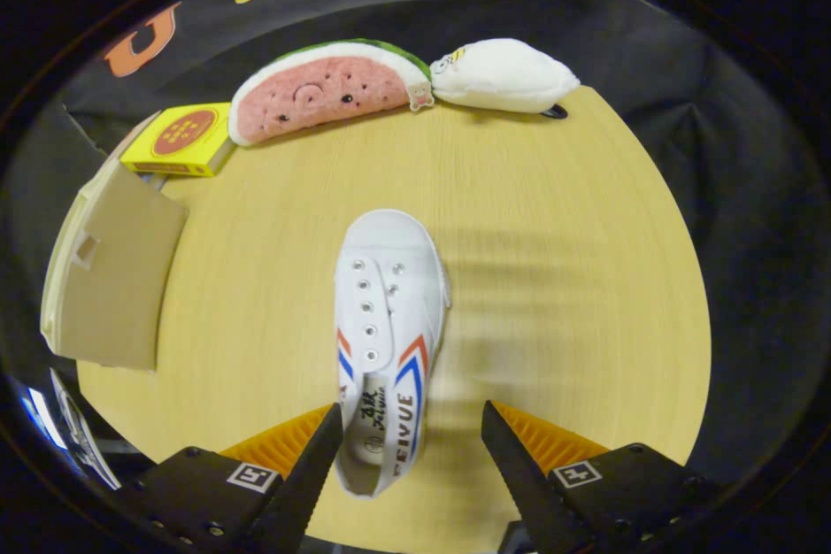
The real-world distance between the watermelon-slice plush at pixel (326,88) and the white canvas shoe at pixel (386,332) is approximately 0.341 m.
The watermelon-slice plush at pixel (326,88) appears at a camera distance of 0.259 m.
The white canvas shoe at pixel (386,332) measures 0.069 m across.
Between the wooden table at pixel (569,296) and the white canvas shoe at pixel (386,332), the greater distance from the camera belongs to the wooden table.
